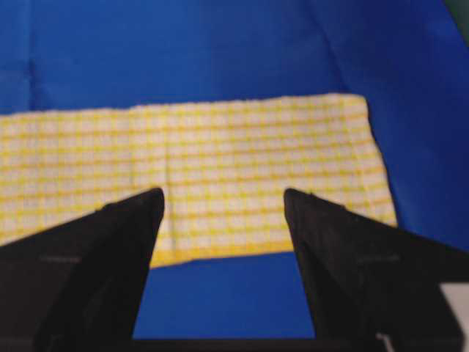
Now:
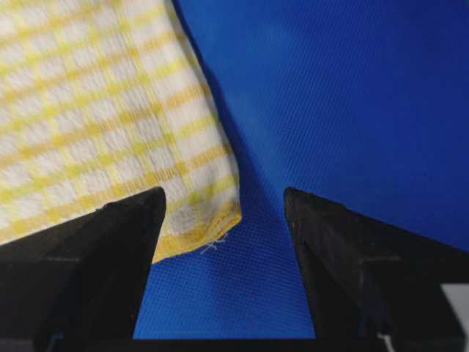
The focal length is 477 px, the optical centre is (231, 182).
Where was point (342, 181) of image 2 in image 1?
[459, 223]
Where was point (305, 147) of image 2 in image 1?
[440, 201]
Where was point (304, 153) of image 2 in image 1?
[438, 204]
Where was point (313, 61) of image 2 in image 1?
[449, 160]
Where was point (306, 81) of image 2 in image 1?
[444, 169]
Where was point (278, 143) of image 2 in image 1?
[425, 195]
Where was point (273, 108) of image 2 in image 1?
[424, 177]
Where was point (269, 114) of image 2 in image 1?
[421, 179]
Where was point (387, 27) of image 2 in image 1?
out of view
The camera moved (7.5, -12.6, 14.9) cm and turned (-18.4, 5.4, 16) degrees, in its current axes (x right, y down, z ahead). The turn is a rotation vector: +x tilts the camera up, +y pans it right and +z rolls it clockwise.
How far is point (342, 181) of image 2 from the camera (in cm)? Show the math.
Match in image 1: (459, 223)
Lens distortion: small
Corrected for the turn = (459, 223) rotated by (18.4, -5.4, -16) degrees = (396, 11)
Shift in y = 11 - 181 = -170 px
Pixels from centre = 11 - 182 = -171 px
Depth = (focal length * move down - pixels from centre * move ahead) / shift = (477 * (-12.6) - (-171) * 14.9) / (-170) = (-6010.2 - (-2547.9)) / (-170) = -3462.3 / (-170) = 20.4 cm
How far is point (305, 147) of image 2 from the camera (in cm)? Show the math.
Match in image 1: (440, 201)
Lens distortion: small
Corrected for the turn = (440, 201) rotated by (18.4, -5.4, -16) degrees = (374, -7)
Shift in y = -7 - 147 = -154 px
Pixels from centre = -7 - 182 = -189 px
Depth = (focal length * move down - pixels from centre * move ahead) / shift = (477 * (-12.6) - (-189) * 14.9) / (-154) = (-6010.2 - (-2816.1)) / (-154) = -3194.1 / (-154) = 20.7 cm
